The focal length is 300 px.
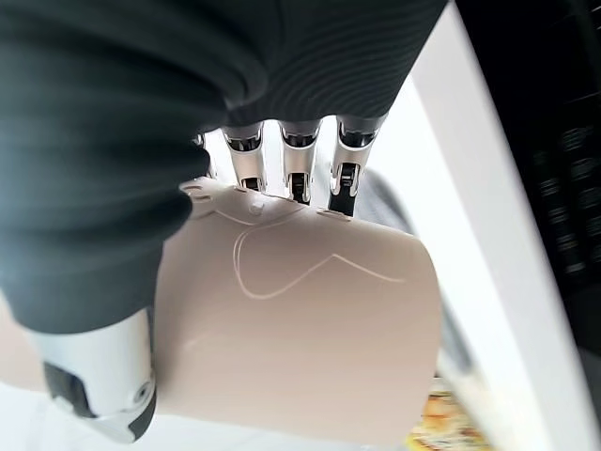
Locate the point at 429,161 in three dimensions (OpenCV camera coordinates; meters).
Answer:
(0.111, -0.062, 0.229)

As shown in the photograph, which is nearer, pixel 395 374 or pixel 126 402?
pixel 126 402

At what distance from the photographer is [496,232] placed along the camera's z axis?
23.7 cm

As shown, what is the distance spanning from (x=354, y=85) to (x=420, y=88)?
173mm

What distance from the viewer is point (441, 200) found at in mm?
238

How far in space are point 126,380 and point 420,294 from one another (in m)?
0.101

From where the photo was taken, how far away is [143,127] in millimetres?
48

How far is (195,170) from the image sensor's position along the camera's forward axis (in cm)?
6.0

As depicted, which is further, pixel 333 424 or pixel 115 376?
pixel 333 424

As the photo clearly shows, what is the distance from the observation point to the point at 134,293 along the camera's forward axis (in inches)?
2.59

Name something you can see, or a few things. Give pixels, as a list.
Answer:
- cup (300, 329)

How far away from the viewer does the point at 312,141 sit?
134 mm

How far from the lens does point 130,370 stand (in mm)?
76

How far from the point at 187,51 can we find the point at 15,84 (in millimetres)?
23

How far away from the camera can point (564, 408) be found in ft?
0.962

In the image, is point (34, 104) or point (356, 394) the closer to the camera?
point (34, 104)

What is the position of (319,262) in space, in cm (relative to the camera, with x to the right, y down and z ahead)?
(1.2, 0.8, 10.8)

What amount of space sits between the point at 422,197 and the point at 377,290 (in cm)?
19.9
